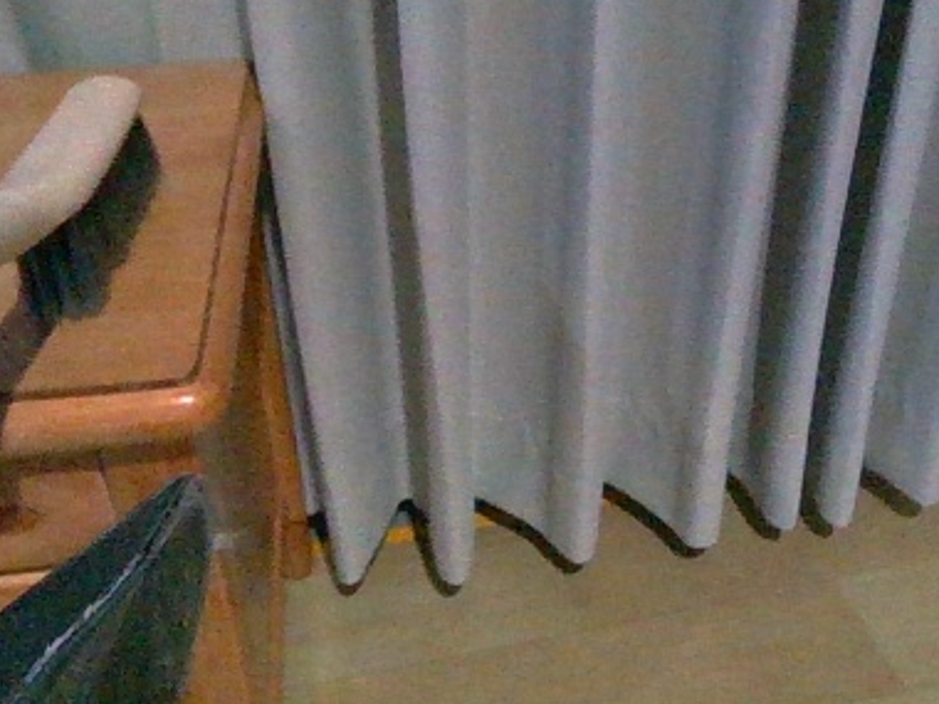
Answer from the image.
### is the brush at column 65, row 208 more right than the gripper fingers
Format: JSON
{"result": false}

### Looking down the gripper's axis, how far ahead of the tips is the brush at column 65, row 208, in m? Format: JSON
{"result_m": 0.310}

